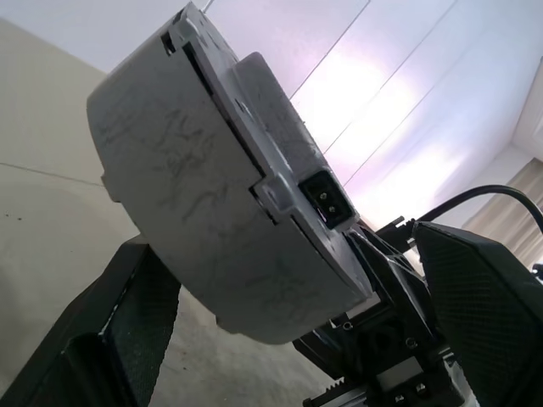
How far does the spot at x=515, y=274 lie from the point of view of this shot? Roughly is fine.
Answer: Approximately 6 cm
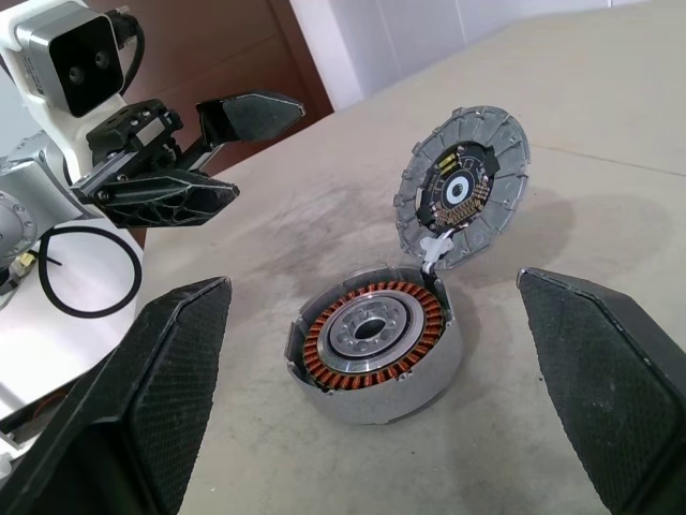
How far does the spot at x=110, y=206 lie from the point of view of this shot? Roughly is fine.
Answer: Approximately 20 cm
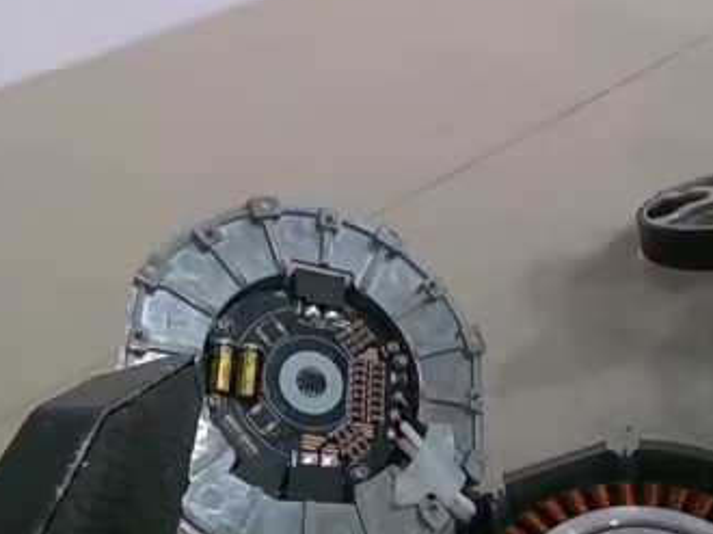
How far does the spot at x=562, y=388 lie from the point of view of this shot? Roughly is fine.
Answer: Approximately 21 cm
